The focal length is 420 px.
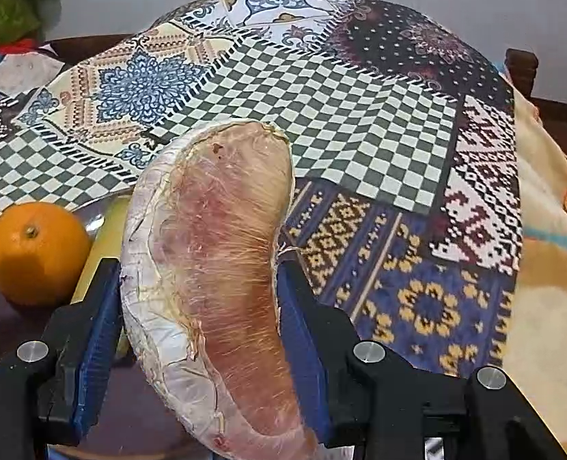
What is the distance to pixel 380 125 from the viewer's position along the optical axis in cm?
37.0

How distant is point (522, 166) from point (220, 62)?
348mm

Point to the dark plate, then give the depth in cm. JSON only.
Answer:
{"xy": [134, 428], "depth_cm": 18.2}

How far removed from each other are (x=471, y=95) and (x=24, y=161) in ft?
1.57

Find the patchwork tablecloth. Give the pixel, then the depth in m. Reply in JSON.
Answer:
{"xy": [346, 100], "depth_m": 0.412}

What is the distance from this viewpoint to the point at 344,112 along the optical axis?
1.304 feet

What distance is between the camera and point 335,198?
12.20 inches

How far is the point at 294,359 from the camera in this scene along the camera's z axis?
0.10 meters

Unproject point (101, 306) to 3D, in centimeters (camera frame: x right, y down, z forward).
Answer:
(-4.1, 1.9, 9.1)

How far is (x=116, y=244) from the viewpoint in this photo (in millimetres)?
230

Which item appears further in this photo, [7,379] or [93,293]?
[93,293]

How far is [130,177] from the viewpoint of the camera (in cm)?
33.6

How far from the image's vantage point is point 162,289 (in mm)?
102

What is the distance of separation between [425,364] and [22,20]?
178.8cm

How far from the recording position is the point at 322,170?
0.33 metres

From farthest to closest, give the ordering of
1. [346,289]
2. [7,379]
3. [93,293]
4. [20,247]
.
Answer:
[346,289]
[20,247]
[93,293]
[7,379]

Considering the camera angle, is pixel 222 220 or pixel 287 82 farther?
pixel 287 82

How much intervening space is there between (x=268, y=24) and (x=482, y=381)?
1.670ft

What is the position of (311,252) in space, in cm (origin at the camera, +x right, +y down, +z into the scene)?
(1.8, 1.4, 26.9)
